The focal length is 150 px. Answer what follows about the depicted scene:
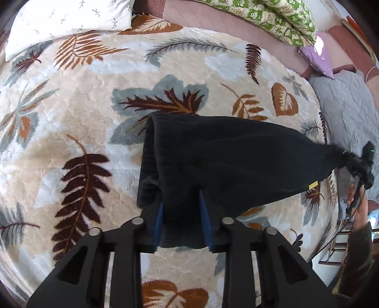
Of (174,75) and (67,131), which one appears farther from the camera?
(174,75)

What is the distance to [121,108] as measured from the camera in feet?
0.572

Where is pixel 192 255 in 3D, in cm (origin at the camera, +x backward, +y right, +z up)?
(-14.7, 1.2, -12.1)

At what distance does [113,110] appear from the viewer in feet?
0.558

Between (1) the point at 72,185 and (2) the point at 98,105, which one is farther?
(2) the point at 98,105

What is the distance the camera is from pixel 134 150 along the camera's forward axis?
164 mm

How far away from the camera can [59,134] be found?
13.5cm

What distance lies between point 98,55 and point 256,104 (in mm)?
318

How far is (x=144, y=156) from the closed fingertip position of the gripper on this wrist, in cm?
5.7

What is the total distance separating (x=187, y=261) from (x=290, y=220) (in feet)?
0.695

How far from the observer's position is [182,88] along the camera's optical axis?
0.211m

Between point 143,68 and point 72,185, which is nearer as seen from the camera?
point 72,185

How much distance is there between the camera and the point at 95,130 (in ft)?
0.510

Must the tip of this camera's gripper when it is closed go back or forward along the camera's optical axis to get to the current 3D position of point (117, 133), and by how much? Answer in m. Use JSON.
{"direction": "forward", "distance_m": 0.033}

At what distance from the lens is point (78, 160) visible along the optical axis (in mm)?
138

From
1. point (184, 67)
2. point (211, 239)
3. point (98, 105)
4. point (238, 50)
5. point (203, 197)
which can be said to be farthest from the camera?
point (238, 50)

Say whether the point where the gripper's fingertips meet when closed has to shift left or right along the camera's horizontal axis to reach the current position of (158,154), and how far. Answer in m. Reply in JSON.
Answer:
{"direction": "left", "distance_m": 0.022}

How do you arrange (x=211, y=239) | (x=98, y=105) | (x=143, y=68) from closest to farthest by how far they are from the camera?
1. (x=211, y=239)
2. (x=98, y=105)
3. (x=143, y=68)

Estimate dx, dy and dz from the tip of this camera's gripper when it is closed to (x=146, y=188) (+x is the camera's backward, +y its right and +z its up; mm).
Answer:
(-8, -35, 3)

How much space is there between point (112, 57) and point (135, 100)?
116 mm

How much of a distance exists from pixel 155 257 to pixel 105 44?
36.3 cm

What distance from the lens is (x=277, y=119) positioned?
10.30 inches

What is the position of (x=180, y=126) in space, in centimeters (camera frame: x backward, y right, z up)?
(-15.4, -0.2, 3.1)

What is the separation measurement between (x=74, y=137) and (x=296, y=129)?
444 millimetres

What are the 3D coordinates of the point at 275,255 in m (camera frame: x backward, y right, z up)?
(-0.047, 0.045, -0.048)

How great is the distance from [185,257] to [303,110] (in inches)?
19.09

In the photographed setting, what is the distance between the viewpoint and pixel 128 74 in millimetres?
192
